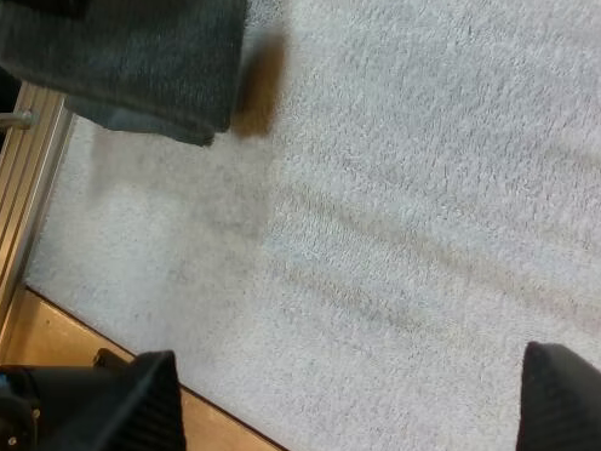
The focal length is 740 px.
The distance from the towel near x=146, y=29 to pixel x=350, y=445 is twenty-eight centimetres.
Seen from the camera, pixel x=350, y=445 lies at a depth of forty-three centimetres.
Comparing how far pixel x=244, y=229 and pixel x=63, y=69 are from the camera, the nearer is pixel x=63, y=69.
The towel near x=146, y=29 sits forty-five centimetres from the camera.
From the viewpoint of this photo, pixel x=205, y=430 is fifty centimetres away.
In this image, the depth of pixel x=92, y=86 is roughly forty-five centimetres.
Along the camera's viewing axis, pixel x=401, y=384 is forty-one centimetres out.
The z-distance from the camera to pixel x=189, y=319 is fifty-three centimetres.
